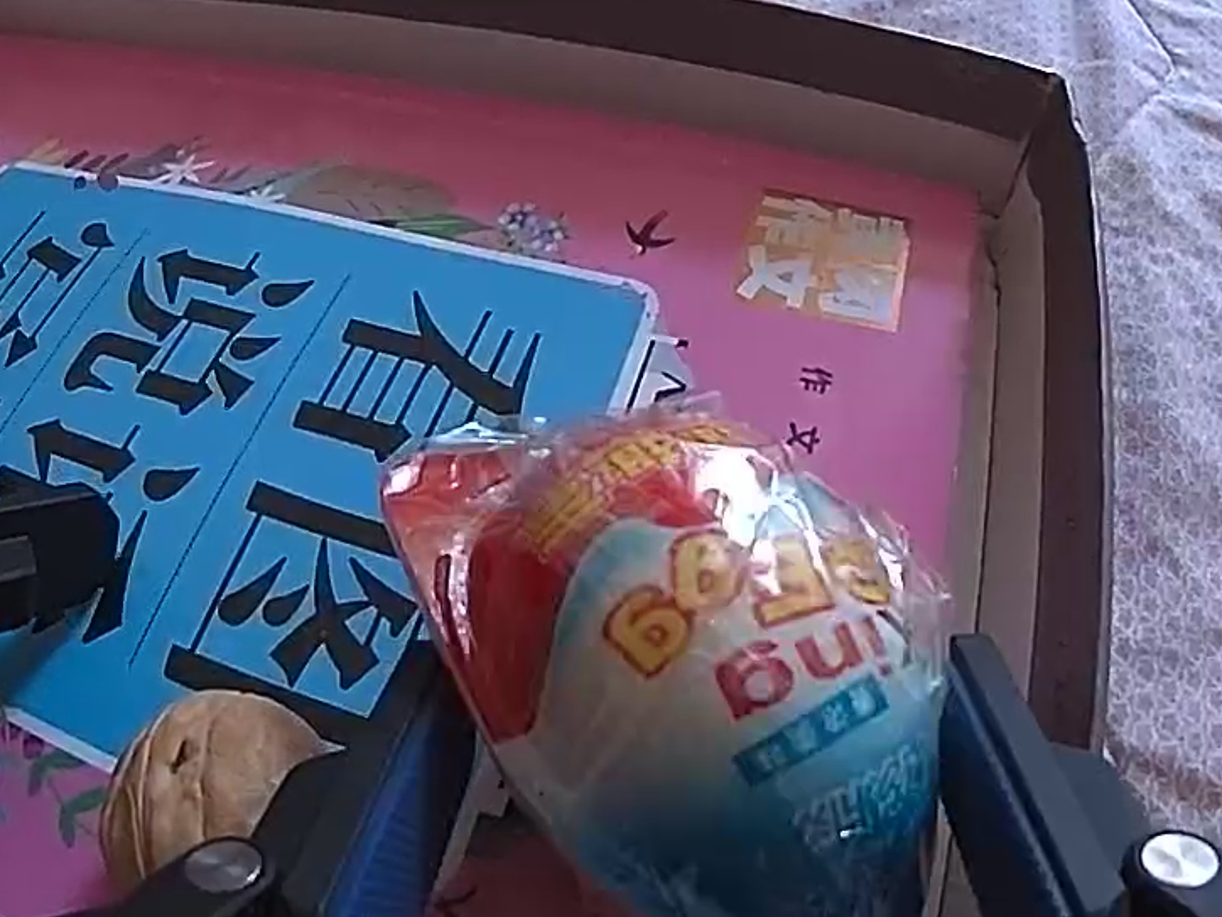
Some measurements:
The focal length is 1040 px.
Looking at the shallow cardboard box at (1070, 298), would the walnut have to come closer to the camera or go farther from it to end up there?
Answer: Farther
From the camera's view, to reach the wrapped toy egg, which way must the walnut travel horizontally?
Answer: Right
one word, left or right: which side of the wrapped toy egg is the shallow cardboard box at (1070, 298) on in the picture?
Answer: Right
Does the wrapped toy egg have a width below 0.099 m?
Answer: Yes
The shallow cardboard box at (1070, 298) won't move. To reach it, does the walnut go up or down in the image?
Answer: Up
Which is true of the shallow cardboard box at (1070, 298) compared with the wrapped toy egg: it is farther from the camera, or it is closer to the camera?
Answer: Farther
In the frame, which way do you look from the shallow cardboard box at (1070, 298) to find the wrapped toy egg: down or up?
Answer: Down
